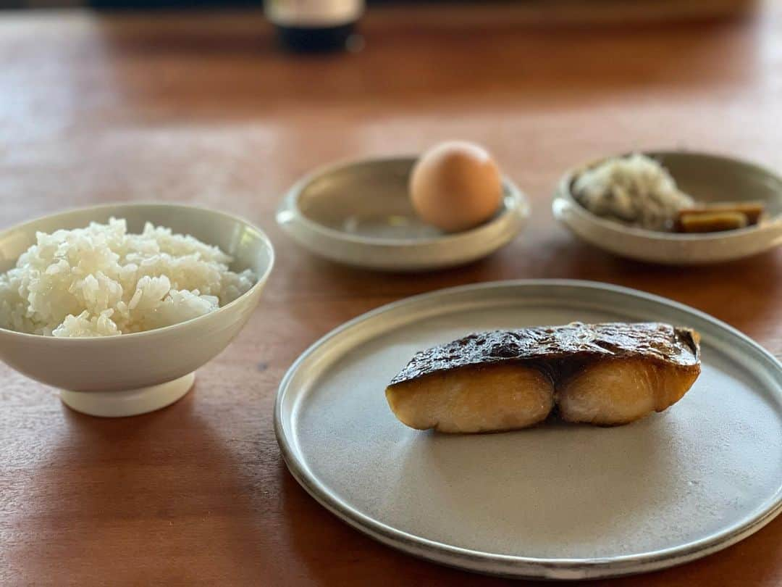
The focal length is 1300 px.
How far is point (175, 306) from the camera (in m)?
0.51
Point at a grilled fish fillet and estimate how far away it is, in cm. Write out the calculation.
Position in the image: (547, 377)
Endpoints: (385, 395), (700, 360)
Apparent size = sqrt((700 - 385)**2 + (395 - 360)**2) = 317 px
Real size ~ 12.2 cm
Distance = focal length * real size / apparent size = 1300 * 12.2 / 317 = 50.0 cm
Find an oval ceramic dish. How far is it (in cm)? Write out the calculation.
Position in the image: (387, 221)
Endpoints: (279, 206), (514, 235)
Apparent size = sqrt((514 - 279)**2 + (235 - 206)**2) = 237 px
Real size ~ 12.3 cm
Distance = focal length * real size / apparent size = 1300 * 12.3 / 237 = 67.5 cm
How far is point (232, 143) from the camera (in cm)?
82.3
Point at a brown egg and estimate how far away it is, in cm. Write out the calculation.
Position in the image: (455, 185)
Endpoints: (410, 196), (499, 176)
Apparent size = sqrt((499 - 410)**2 + (196 - 176)**2) = 91 px
Real size ~ 4.6 cm
Distance = focal length * real size / apparent size = 1300 * 4.6 / 91 = 65.7 cm
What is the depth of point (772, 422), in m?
0.51
